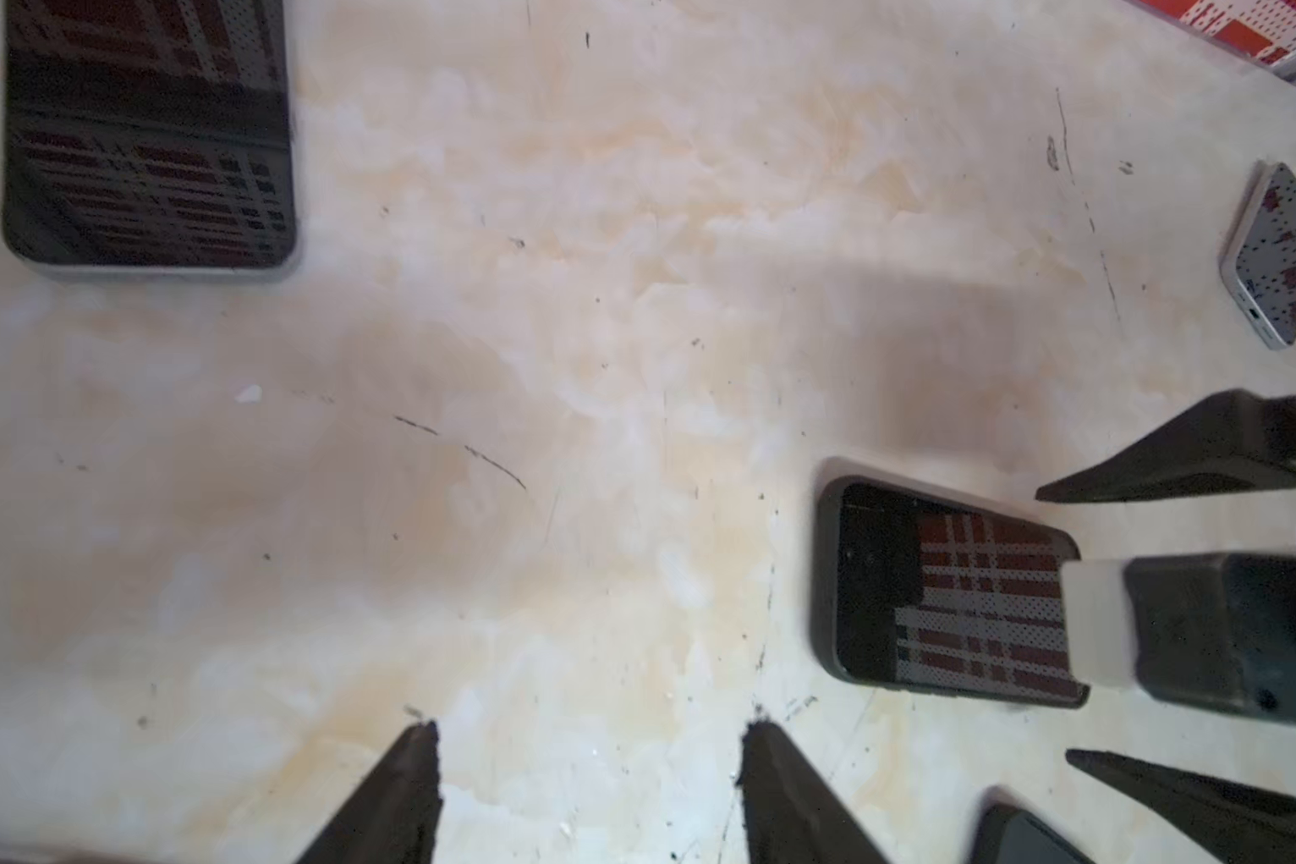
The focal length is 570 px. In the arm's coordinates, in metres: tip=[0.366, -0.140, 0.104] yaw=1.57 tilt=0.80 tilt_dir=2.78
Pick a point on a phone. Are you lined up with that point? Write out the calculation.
Phone: at (148, 108)
Going straight down, the gripper lands at: (485, 688)
Offset right in the picture ≈ -0.107 m
Offset up in the picture ≈ 0.154 m
Picture right, in the arm's axes = (cos(yaw), sin(yaw)) = (cos(1.57), sin(1.57)) = (0.001, 1.000)
Picture up, in the arm's axes = (-sin(yaw), cos(yaw)) = (-1.000, 0.001)
Move = offset right × picture right + offset up × picture up = -0.107 × (0.001, 1.000) + 0.154 × (-1.000, 0.001) = (-0.154, -0.107) m
New position = tip + move = (0.366, -0.140) + (-0.154, -0.107) = (0.212, -0.247) m
Distance to move = √((-0.154)² + (-0.107)²) = 0.188 m
Lined up (within 0.02 m)? 0.188 ≥ 0.02, so no
